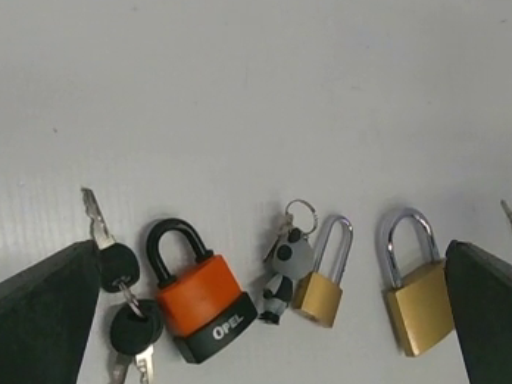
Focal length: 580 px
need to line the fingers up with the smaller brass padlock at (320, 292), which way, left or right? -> Right
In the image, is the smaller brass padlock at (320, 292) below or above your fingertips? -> Below
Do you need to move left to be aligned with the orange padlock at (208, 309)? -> Yep
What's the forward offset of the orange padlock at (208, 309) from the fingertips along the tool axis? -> Approx. 5.6 cm
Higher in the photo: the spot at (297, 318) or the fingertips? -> The fingertips
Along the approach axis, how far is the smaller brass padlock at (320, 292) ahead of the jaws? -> Approx. 9.5 cm
